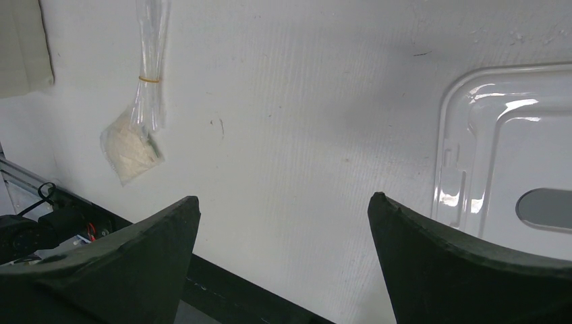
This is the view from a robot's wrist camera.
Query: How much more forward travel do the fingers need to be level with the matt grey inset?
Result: 0.037 meters
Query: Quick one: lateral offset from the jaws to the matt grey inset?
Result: right 0.210 meters
